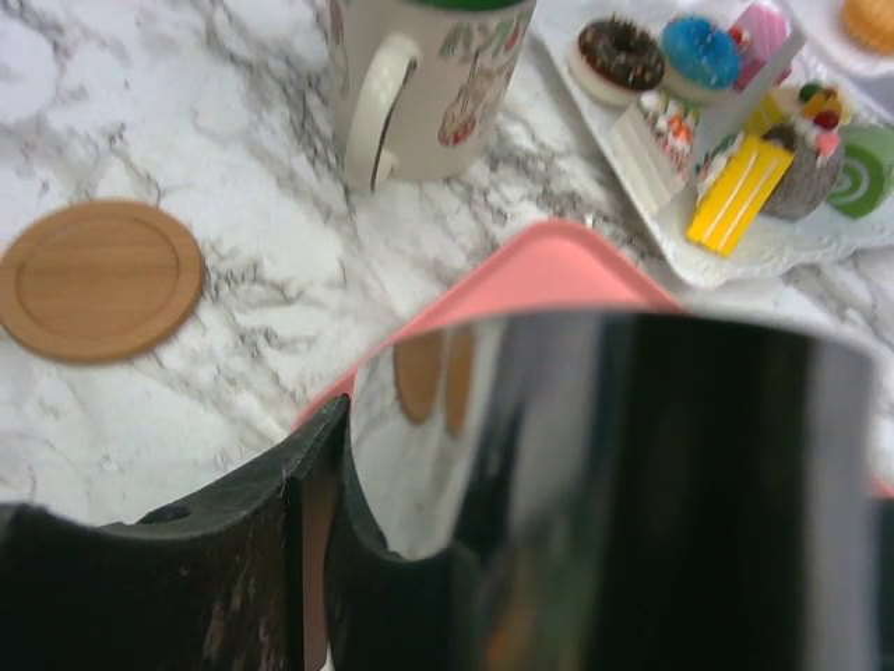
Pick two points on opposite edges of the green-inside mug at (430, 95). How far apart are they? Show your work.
Physical span ≈ 9.8 cm
Opposite edges: (328, 95), (503, 95)
Apparent span = 503 - 328 = 175 px
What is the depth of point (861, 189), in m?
0.37
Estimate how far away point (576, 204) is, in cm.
34.8
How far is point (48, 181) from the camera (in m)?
0.28
